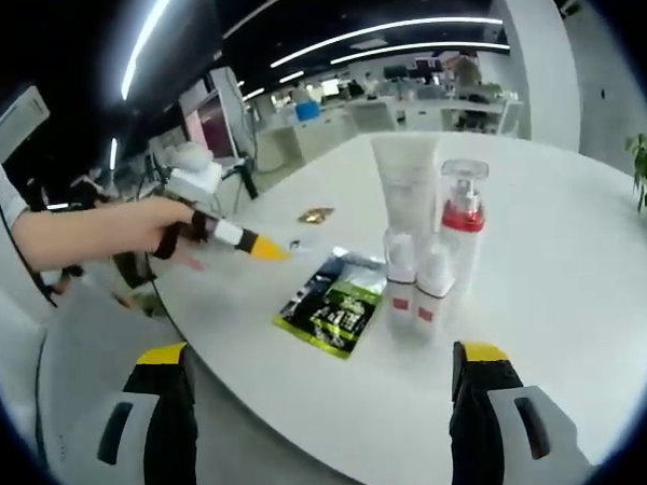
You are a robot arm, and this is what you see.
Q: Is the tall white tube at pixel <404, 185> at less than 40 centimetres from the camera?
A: yes
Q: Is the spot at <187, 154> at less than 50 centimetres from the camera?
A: yes
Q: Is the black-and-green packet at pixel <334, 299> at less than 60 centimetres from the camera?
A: yes
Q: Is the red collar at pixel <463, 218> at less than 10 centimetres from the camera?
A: no
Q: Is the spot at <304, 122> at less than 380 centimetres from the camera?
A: yes
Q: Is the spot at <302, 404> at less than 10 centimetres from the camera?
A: no
